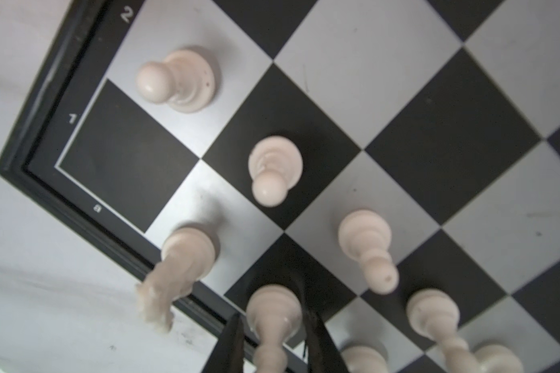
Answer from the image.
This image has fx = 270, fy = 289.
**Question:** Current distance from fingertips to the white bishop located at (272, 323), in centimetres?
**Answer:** Approx. 0.9 centimetres

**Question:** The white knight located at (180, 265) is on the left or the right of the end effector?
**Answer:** Left

